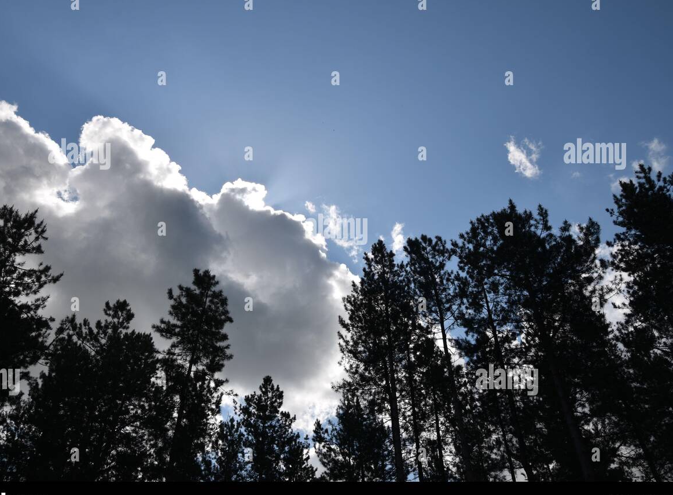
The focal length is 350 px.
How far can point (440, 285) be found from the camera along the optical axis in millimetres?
18250

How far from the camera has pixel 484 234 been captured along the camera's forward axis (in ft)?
58.0

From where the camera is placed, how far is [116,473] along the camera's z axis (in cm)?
1570

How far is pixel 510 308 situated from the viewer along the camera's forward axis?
15.7 metres

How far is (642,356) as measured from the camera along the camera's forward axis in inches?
614

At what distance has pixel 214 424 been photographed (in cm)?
1848

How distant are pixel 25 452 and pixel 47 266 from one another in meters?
8.50

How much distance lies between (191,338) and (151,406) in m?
3.70

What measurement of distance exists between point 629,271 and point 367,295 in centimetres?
1182

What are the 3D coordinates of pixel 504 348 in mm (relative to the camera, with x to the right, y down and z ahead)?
(7797, 4677, 15974)

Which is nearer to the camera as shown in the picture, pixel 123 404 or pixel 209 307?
pixel 123 404

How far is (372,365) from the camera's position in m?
17.1

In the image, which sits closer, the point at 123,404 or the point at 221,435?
the point at 123,404

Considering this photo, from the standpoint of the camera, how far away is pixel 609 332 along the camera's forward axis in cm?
1569

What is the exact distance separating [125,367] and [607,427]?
78.0 ft

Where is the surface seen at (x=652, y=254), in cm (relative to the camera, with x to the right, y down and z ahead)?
(1381, 32, 1520)

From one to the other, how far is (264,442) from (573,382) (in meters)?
18.5

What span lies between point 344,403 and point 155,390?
1067cm

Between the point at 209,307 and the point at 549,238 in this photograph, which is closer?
the point at 549,238

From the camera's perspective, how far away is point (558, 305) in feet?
48.4

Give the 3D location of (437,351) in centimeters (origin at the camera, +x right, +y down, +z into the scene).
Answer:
(509, 527, 1741)
